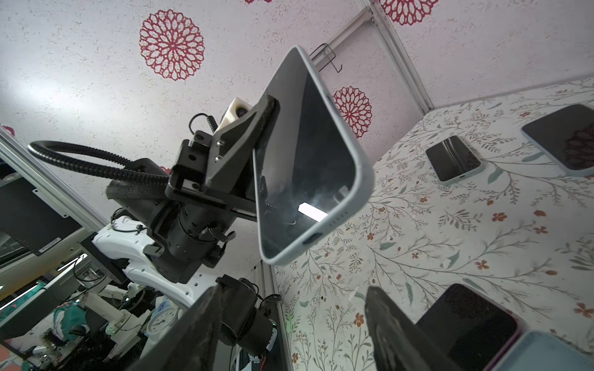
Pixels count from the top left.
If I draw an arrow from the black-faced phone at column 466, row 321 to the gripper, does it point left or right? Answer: Left.
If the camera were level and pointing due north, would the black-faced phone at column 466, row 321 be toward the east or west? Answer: East.
